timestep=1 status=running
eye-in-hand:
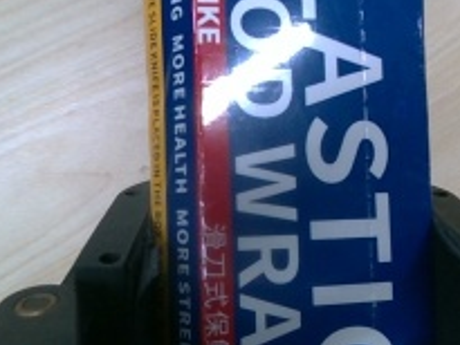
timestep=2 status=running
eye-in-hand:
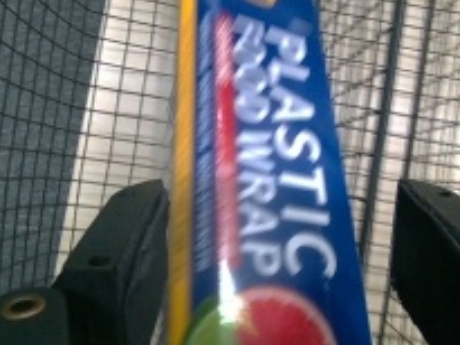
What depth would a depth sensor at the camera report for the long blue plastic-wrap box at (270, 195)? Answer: 3.3in
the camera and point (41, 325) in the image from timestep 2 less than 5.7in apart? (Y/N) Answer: Y
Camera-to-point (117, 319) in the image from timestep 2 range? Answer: 2.9in
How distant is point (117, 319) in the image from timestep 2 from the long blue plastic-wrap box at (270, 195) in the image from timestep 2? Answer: 1.3in
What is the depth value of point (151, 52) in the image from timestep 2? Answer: 11.9in
